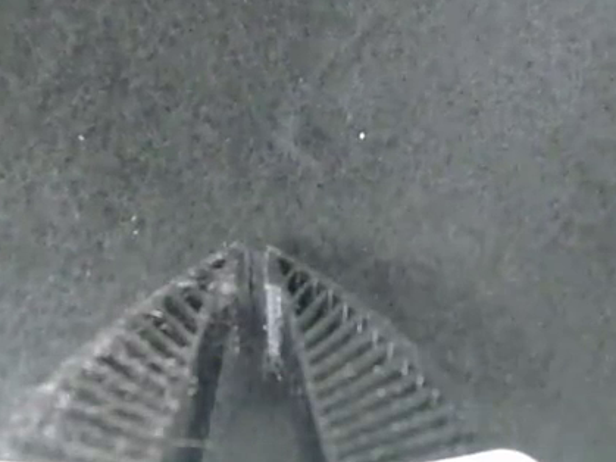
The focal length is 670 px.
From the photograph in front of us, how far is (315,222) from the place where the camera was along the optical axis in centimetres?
13.8

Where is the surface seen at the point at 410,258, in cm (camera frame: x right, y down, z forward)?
(2.2, 0.6, 14.1)

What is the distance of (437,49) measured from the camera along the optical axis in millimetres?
142

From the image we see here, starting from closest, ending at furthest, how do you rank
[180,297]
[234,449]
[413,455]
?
[413,455] < [180,297] < [234,449]

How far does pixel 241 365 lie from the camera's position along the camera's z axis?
5.14 inches

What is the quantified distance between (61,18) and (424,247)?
8.7 cm

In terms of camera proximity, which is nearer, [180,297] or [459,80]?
[180,297]

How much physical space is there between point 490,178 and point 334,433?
74mm

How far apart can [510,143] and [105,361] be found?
95 mm

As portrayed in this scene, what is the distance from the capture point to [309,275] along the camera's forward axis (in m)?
0.120

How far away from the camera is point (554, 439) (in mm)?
147

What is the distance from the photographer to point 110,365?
0.096 metres

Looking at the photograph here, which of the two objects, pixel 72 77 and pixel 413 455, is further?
pixel 72 77

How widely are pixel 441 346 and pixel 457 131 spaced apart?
0.046m

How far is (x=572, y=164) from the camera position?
14.6cm

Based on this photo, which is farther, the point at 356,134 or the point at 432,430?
the point at 356,134

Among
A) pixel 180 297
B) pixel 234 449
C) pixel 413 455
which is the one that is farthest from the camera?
pixel 234 449

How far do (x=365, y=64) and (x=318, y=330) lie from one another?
61 mm

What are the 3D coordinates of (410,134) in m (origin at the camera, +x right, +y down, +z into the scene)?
(0.022, -0.020, 0.141)

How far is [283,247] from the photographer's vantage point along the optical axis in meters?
0.137

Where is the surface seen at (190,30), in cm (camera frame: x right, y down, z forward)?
(-2.4, -4.1, 13.3)

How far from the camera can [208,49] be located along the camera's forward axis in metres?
0.134

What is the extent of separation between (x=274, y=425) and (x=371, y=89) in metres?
0.071
